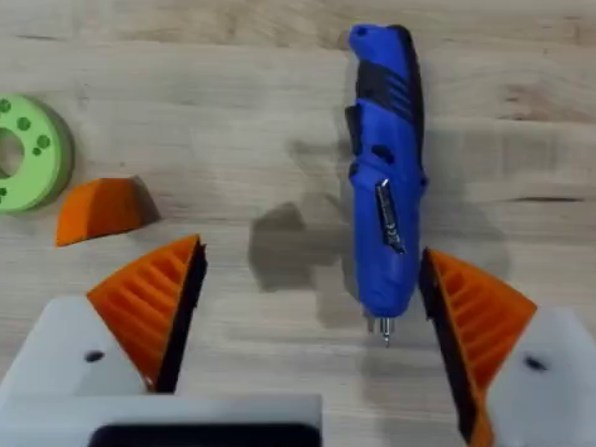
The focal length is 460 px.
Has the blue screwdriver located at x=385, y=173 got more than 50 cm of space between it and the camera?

no

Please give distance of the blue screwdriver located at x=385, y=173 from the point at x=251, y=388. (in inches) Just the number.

8.0

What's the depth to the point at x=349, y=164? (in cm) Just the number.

35.4

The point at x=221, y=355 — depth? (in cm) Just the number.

37.4

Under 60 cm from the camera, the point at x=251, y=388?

yes

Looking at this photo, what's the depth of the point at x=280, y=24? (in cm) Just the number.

34.8

